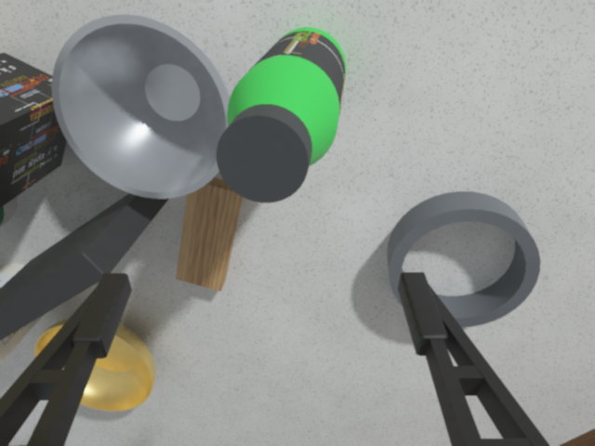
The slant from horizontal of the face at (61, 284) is 0 deg.
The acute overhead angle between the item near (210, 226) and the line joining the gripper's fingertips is 77 deg.
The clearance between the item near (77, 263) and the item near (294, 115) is 105 mm.
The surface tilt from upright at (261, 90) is 18 deg.
